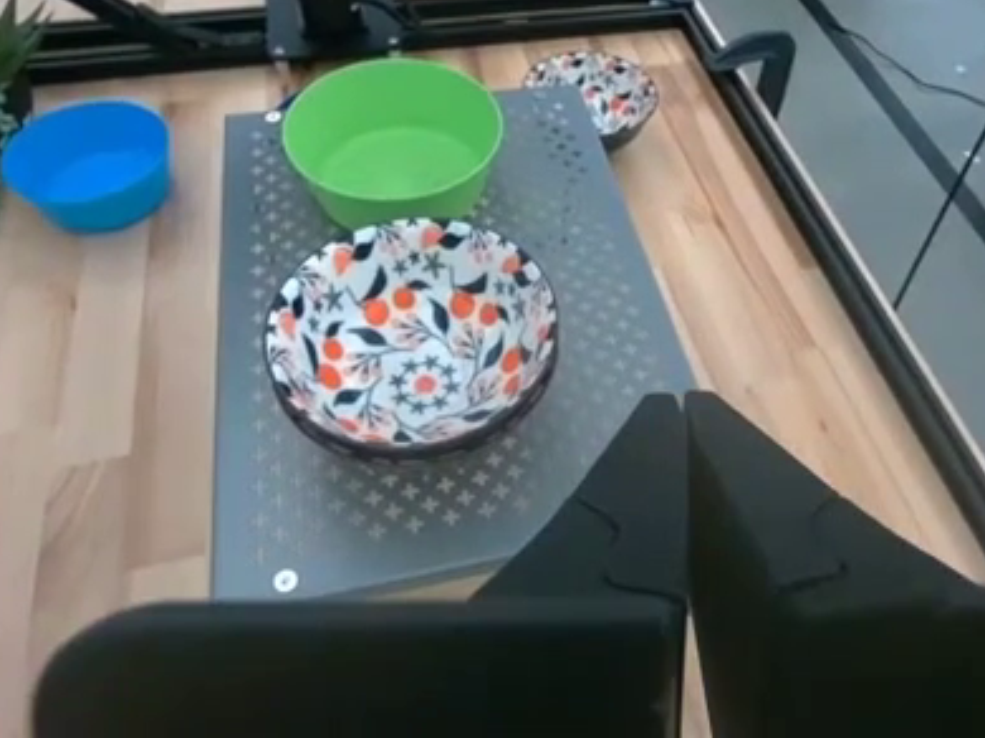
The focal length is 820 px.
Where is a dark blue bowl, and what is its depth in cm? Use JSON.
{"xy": [89, 152], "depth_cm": 67.2}
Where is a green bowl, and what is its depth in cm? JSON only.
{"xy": [392, 122], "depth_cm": 50.6}
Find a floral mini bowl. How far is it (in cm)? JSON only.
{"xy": [612, 79], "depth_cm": 76.0}
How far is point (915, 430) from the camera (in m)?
0.593
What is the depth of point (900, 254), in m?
1.891
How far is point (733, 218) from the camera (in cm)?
71.7
